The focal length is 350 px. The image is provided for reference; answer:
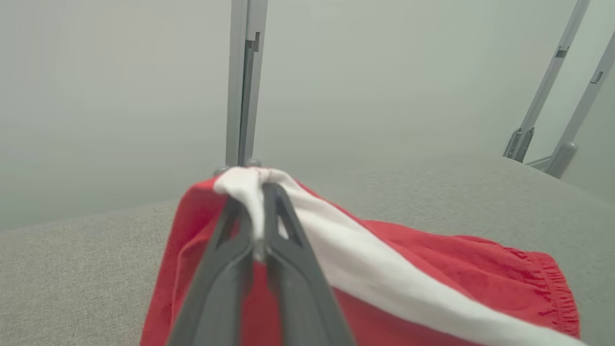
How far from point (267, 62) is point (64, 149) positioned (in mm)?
387

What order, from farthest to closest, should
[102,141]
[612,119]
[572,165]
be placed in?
[572,165] > [612,119] > [102,141]

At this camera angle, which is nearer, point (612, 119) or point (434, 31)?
point (434, 31)

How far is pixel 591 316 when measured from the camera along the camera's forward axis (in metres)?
0.33

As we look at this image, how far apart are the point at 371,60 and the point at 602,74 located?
29.93 inches

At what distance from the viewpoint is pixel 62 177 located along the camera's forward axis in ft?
1.77

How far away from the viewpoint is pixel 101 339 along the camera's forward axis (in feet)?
0.72

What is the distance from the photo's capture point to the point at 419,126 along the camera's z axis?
979mm

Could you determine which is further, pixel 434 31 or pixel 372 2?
pixel 434 31

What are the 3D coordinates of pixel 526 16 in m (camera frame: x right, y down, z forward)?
(0.582, -0.417, 0.979)

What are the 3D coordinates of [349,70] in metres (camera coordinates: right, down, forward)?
(0.089, -0.221, 0.769)

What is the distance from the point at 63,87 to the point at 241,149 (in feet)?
1.13

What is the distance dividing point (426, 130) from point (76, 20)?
0.86 metres

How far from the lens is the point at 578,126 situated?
1.14 m

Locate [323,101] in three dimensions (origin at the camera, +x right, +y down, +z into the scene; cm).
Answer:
(3.4, -15.7, 77.4)

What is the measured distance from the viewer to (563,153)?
118.9 centimetres

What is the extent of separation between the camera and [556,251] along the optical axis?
410mm

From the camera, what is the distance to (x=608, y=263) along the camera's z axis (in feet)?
1.34

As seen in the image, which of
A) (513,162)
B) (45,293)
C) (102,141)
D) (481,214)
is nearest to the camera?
(45,293)

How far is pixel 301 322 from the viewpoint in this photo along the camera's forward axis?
65 millimetres

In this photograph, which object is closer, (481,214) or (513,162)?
(481,214)

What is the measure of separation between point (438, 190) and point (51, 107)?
578 mm

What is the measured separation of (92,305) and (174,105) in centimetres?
41.9
